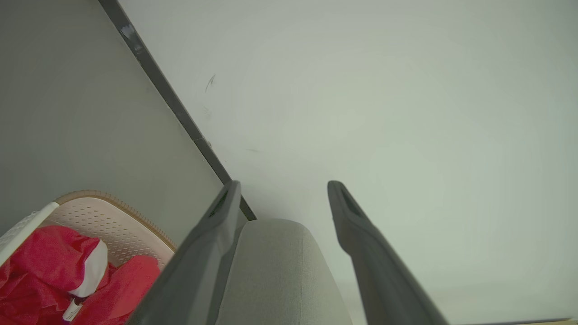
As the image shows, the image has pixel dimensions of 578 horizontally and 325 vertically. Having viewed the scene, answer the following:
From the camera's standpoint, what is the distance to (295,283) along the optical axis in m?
0.614

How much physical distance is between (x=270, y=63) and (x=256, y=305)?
0.684 m

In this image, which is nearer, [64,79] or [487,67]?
[64,79]

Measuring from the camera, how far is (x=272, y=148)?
82.4 cm

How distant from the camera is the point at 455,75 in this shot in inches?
24.48

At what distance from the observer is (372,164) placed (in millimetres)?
829

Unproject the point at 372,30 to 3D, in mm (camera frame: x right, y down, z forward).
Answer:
(226, -383, 577)

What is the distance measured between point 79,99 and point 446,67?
37.41 inches

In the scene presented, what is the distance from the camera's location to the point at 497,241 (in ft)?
3.421

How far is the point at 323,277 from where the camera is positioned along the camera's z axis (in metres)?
0.725

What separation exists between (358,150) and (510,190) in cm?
66.8

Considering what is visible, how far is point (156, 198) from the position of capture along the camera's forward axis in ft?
2.062

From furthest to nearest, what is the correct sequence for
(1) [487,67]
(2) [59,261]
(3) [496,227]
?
1. (3) [496,227]
2. (1) [487,67]
3. (2) [59,261]

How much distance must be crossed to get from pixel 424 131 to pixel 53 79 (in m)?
1.002

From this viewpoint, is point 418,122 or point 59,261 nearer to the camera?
point 59,261

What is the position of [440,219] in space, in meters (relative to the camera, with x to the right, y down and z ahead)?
(0.691, 0.214, 0.976)

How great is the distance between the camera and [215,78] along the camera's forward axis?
68.2cm

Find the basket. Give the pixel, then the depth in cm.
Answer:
(113,217), 37.4 cm
